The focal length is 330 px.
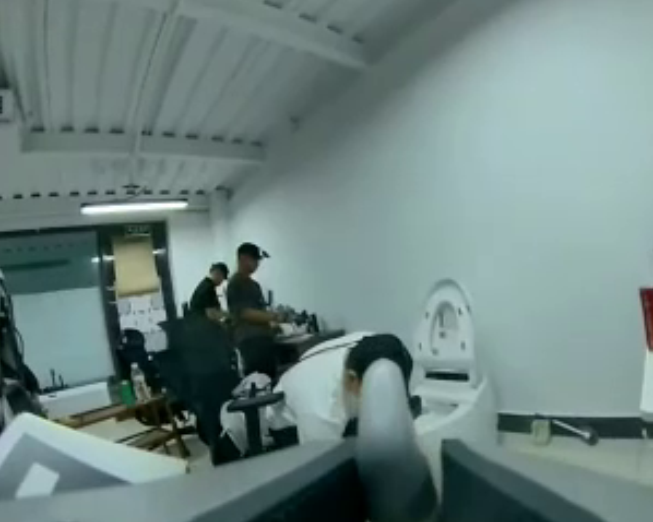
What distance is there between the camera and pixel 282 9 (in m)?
1.963

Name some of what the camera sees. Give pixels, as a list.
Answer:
- grey handle [387,479]

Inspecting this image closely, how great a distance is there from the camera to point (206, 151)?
11.493 feet

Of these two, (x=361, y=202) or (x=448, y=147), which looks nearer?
(x=448, y=147)

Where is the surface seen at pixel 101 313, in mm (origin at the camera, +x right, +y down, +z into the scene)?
(-2973, 659, 4081)

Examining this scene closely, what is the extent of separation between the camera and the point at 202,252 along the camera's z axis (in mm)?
4669

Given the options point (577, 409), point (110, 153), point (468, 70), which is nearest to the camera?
point (577, 409)

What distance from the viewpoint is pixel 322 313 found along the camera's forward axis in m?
3.103

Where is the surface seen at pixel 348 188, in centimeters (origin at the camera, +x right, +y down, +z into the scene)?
(16.7, -58.9, 267.0)

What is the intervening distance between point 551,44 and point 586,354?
5.416ft

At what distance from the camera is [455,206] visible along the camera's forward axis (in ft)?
6.141

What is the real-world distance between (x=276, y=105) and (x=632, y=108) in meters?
2.950

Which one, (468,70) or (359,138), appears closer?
(468,70)

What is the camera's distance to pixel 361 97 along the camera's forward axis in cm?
248.1

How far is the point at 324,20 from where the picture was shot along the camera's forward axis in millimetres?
2116

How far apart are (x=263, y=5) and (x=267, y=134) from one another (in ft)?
5.994

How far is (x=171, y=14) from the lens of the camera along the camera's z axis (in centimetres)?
163.7

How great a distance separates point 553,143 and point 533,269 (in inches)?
26.51
